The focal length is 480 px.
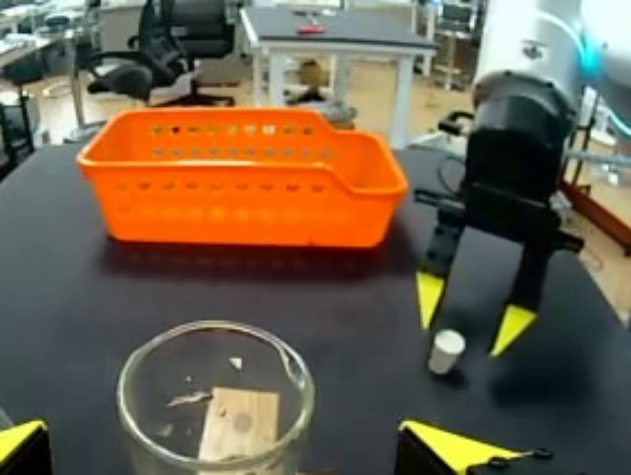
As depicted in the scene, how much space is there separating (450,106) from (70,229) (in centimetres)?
372.6

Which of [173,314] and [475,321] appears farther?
[475,321]

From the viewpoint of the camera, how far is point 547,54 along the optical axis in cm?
33.0

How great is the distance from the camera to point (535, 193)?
313mm

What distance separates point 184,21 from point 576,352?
3.095 m

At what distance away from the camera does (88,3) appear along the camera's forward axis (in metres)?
2.055

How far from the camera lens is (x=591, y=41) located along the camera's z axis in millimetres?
351

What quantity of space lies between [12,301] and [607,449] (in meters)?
0.486

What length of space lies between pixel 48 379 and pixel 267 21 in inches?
78.81

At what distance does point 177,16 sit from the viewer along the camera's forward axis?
110.85 inches

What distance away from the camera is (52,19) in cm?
195.3

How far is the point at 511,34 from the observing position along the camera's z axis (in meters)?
0.348

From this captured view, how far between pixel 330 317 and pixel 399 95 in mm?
1653

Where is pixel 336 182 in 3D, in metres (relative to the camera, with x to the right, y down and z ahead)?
(0.018, -0.045, 0.396)

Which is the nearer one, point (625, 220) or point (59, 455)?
point (59, 455)

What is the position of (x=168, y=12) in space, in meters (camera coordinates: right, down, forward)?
(-0.721, -1.200, 2.219)

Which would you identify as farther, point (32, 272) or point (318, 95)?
point (318, 95)

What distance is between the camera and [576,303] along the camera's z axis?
41.2 cm

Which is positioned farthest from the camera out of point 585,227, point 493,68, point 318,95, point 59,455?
point 318,95

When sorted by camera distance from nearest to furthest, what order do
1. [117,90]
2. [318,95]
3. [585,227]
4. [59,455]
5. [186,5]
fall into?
[59,455] < [117,90] < [585,227] < [318,95] < [186,5]

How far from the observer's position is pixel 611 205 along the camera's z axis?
2457 millimetres

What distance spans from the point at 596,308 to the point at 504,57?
0.822 ft

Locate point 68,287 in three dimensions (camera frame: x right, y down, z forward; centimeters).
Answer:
(-20.9, 4.3, 36.4)
